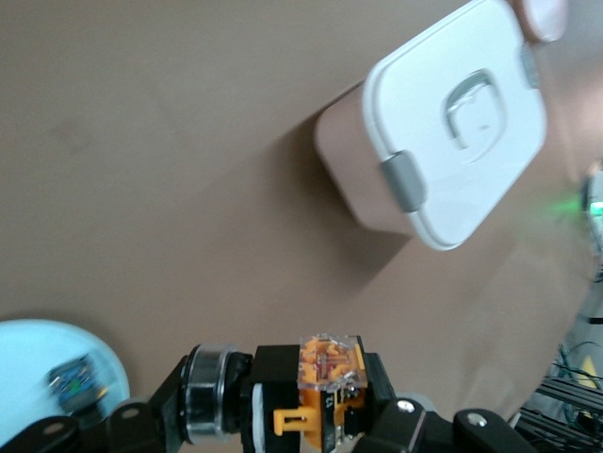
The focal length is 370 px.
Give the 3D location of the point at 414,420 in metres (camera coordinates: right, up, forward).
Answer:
(0.031, -0.054, 0.102)

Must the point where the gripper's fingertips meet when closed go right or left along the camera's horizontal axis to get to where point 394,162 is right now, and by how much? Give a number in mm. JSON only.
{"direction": "right", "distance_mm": 103}

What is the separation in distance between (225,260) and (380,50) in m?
0.408

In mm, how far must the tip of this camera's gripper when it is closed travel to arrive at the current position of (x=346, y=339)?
38

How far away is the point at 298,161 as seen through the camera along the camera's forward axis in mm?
496

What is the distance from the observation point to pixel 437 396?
2.156ft

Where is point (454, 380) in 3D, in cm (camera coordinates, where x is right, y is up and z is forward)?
(28.2, -28.2, 68.2)

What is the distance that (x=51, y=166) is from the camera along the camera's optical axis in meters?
0.349

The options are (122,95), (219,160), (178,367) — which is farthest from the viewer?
(219,160)

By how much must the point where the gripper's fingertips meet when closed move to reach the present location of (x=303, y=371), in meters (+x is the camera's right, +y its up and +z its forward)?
(0.010, 0.013, -0.037)

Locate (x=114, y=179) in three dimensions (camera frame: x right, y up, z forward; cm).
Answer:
(-19.8, 5.3, 37.8)

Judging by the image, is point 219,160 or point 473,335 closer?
point 219,160

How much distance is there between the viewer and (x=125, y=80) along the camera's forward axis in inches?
15.06

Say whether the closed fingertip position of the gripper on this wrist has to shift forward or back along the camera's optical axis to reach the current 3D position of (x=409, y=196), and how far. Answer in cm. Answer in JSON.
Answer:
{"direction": "forward", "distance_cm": 22.3}

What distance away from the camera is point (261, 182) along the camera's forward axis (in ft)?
1.533

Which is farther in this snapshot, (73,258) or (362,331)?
(362,331)

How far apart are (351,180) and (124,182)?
265 mm

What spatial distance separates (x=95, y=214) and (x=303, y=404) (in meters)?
0.334

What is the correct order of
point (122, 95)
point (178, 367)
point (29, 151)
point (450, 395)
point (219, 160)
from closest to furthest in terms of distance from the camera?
1. point (178, 367)
2. point (29, 151)
3. point (122, 95)
4. point (219, 160)
5. point (450, 395)

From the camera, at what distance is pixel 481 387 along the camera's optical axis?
0.732m

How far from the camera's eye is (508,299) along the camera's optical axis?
783 millimetres

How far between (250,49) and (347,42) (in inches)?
6.45

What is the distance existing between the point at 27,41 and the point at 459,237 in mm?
489

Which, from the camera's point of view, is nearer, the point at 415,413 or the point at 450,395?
the point at 415,413

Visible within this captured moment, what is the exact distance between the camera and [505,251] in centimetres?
77.6

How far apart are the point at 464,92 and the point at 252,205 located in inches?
11.59

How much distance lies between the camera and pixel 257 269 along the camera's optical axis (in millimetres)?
466
